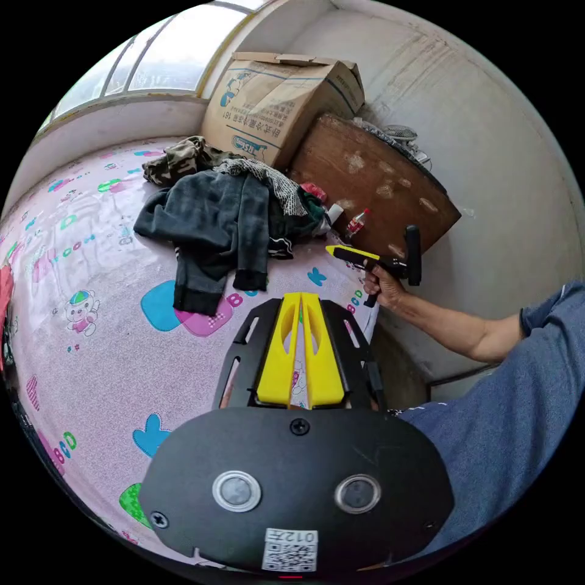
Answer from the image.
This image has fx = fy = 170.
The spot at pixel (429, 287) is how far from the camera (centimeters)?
142.2 cm
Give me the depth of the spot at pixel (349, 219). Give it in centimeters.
96.0 cm
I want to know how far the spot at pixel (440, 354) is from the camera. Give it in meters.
1.722 m
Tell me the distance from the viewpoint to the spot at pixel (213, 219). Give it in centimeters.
49.7 cm
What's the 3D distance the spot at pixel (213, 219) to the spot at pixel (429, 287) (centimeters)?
188.4 cm
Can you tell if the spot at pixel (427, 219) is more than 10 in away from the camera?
Yes
